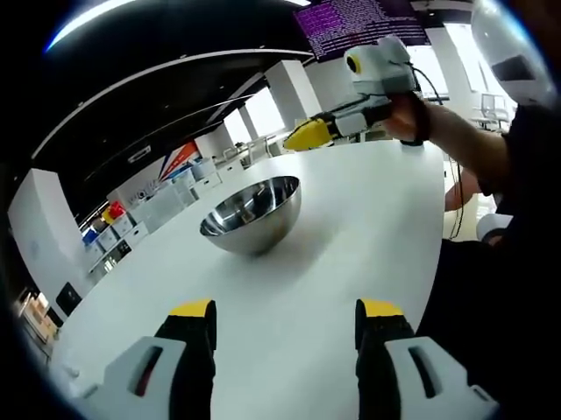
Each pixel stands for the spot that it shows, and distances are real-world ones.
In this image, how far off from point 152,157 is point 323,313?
8246mm

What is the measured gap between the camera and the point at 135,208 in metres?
1.622

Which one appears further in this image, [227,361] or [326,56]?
[326,56]

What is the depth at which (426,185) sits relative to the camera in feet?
1.001

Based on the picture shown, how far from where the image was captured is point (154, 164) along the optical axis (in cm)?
649.5

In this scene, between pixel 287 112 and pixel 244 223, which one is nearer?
pixel 244 223

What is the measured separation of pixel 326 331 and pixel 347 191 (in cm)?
32.8

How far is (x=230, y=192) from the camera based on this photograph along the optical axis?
0.904 meters

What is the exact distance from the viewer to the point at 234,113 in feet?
18.463

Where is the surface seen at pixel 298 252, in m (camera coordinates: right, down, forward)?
(0.018, 0.065, 0.301)

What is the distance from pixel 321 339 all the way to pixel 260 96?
6.085 meters

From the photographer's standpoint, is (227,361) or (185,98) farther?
(185,98)

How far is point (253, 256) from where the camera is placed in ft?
1.108

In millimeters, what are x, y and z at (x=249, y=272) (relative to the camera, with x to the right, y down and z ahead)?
(-65, 102, 302)

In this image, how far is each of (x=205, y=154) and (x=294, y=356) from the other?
24.342 ft

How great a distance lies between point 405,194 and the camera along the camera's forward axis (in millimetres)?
313

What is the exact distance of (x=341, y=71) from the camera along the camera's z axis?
135.54 inches
